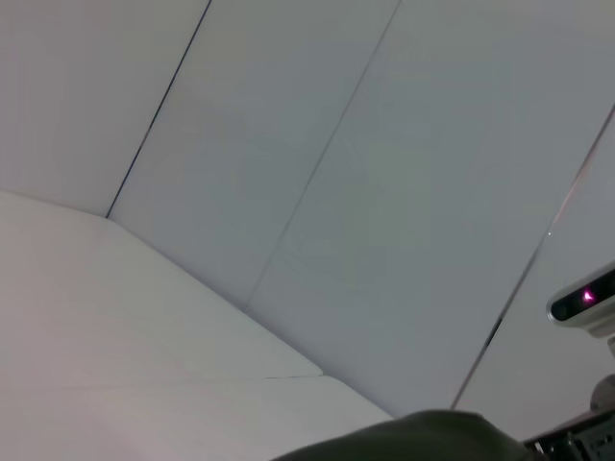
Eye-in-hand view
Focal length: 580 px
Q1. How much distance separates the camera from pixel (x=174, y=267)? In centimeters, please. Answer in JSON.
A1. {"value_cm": 107.7}

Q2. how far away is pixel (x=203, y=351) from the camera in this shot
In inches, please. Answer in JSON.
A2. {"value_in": 28.8}

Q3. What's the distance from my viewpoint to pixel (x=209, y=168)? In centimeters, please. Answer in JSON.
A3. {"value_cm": 111.0}

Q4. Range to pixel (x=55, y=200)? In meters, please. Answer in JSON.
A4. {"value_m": 1.076}

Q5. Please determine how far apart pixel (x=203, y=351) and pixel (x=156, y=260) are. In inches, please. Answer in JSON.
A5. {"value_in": 14.2}

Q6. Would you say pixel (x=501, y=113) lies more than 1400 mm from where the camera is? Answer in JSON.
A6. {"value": false}

